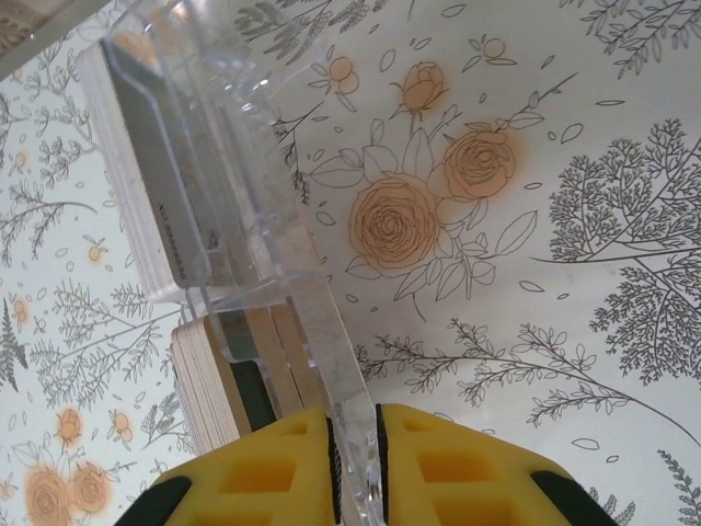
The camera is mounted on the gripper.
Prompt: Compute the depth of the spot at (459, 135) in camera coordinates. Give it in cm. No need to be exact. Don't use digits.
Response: Seventeen centimetres

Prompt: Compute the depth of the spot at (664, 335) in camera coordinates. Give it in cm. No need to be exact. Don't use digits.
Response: Fourteen centimetres

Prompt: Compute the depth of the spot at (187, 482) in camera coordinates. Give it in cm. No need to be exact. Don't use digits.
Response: Six centimetres

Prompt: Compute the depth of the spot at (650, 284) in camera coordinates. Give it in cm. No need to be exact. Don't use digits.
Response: Fourteen centimetres

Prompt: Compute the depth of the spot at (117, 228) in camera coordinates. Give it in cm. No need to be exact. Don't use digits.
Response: Twenty-four centimetres

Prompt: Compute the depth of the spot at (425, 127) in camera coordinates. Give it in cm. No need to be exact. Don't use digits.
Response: Seventeen centimetres

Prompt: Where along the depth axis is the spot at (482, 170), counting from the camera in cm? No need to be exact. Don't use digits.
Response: Sixteen centimetres

